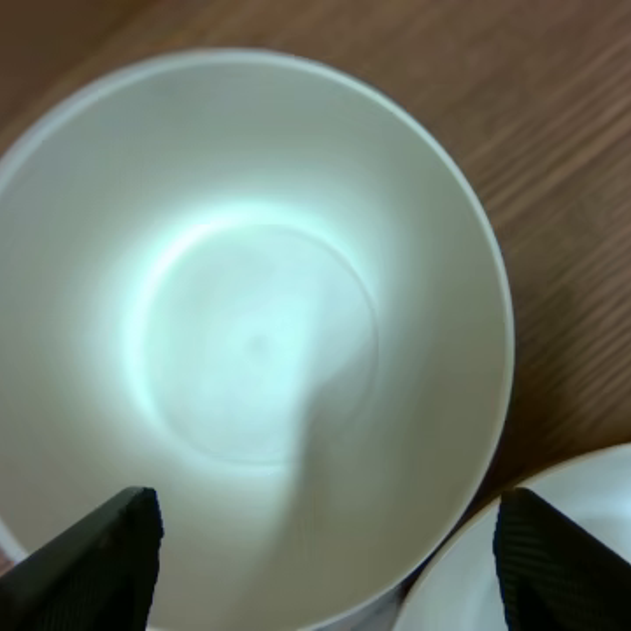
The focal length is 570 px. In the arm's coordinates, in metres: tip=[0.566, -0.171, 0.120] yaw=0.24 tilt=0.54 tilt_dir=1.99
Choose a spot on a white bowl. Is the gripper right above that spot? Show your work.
White bowl: pixel (223, 335)
Going straight down, the gripper lands at: (353, 438)
Error right in the image ≈ -0.051 m
Error up in the image ≈ 0.039 m
Image right, in the arm's axes = (cos(yaw), sin(yaw)) = (cos(0.24), sin(0.24)) = (0.971, 0.238)
Image up, in the arm's axes = (-sin(yaw), cos(yaw)) = (-0.238, 0.971)
Move = error right * image right + error up * image up = -0.051 * (0.971, 0.238) + 0.039 * (-0.238, 0.971) = (-0.059, 0.026) m
New position = tip + move = (0.566, -0.171) + (-0.059, 0.026) = (0.507, -0.145) m
Distance to move = sqrt((-0.059)^2 + 0.026^2) = 0.064 m
Lined up (within 0.02 m)? 0.064 >= 0.02, so no
